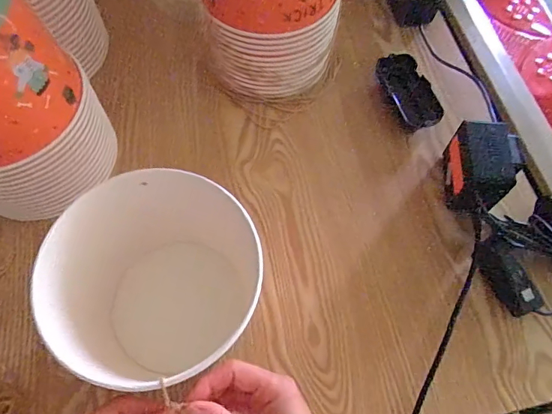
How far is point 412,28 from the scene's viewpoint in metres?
0.604

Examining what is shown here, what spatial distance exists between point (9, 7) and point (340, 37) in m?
0.405

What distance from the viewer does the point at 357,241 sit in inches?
18.36

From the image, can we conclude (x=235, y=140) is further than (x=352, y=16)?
No

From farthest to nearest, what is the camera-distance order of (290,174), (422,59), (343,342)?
(422,59) → (290,174) → (343,342)

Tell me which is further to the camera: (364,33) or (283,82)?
(364,33)

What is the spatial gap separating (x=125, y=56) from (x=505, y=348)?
56.6cm

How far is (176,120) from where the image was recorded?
20.91 inches

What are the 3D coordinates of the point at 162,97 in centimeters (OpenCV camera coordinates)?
(-14.6, -14.1, 54.6)

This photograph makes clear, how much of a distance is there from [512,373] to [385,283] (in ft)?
0.475

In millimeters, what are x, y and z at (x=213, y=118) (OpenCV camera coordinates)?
(-79, -112, 534)

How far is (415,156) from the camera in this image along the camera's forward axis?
1.687 feet

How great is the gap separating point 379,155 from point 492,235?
154 mm

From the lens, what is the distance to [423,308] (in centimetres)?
43.8

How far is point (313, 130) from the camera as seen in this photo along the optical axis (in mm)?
528

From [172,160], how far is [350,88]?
9.74 inches

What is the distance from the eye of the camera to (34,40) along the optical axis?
339 millimetres

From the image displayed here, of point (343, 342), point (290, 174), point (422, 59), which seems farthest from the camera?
point (422, 59)

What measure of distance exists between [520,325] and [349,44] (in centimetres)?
40.3

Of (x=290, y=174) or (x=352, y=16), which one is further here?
(x=352, y=16)

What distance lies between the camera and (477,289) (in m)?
0.434

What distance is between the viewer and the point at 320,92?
1.802 ft

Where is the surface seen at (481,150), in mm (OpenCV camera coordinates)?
(218, -60, 451)
